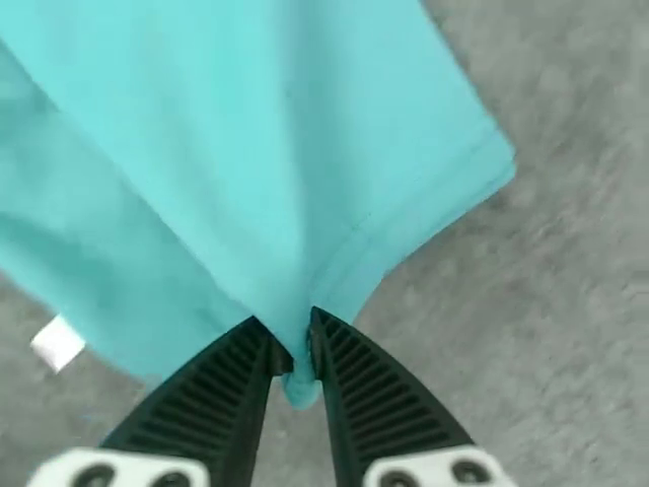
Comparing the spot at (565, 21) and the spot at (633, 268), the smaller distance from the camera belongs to the spot at (565, 21).
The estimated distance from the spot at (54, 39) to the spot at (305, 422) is 7 in.
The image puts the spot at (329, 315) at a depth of 5 in.
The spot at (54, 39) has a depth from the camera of 6 in.
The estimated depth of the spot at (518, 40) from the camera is 7 in.
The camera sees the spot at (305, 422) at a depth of 8 in.
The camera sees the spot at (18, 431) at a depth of 7 in.
